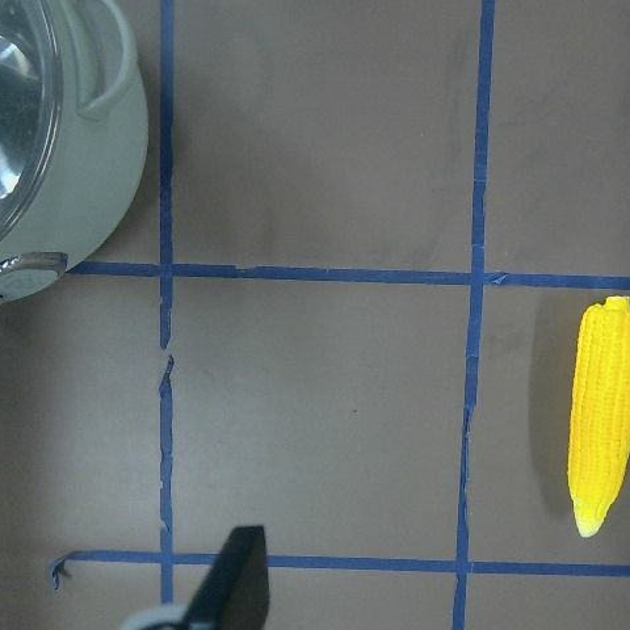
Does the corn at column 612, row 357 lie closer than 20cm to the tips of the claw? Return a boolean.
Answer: False
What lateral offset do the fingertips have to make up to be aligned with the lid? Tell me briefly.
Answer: Roughly 28.0cm left for the lid.
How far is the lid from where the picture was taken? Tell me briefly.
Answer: Approximately 42.0cm.
